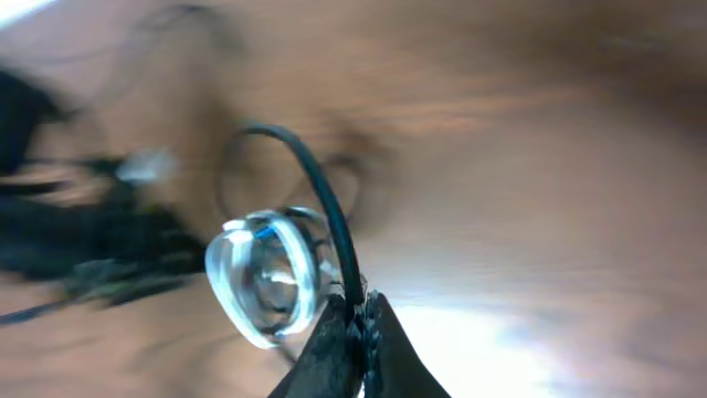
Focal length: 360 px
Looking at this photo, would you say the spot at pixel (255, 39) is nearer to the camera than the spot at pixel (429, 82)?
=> No.
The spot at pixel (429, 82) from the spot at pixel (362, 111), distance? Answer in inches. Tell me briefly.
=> They're about 2.9in apart.
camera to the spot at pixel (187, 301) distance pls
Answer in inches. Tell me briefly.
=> I'd say 17.4in.
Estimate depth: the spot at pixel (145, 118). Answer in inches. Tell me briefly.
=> About 19.3in from the camera.
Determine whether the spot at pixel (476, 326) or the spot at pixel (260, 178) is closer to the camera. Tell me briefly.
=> The spot at pixel (476, 326) is nearer the lens.
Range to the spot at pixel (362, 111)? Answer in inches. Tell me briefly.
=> That's 15.1in.
